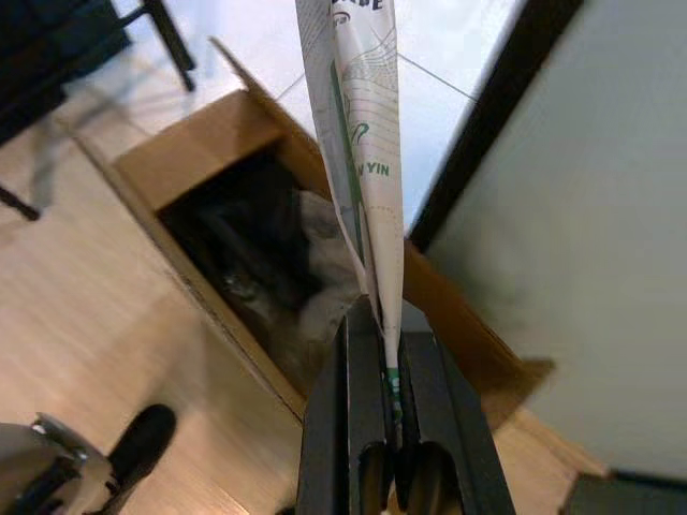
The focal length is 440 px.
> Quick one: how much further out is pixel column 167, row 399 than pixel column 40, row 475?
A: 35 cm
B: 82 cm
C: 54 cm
A: 35 cm
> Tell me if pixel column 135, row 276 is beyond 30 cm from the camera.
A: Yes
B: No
A: Yes
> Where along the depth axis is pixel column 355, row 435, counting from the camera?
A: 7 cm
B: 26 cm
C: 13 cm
A: 7 cm
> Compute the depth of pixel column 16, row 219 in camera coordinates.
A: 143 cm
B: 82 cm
B: 82 cm
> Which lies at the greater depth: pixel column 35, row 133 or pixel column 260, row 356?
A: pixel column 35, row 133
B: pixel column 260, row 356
A: pixel column 35, row 133
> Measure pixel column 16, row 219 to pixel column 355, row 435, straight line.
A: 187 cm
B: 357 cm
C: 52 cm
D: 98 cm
D: 98 cm
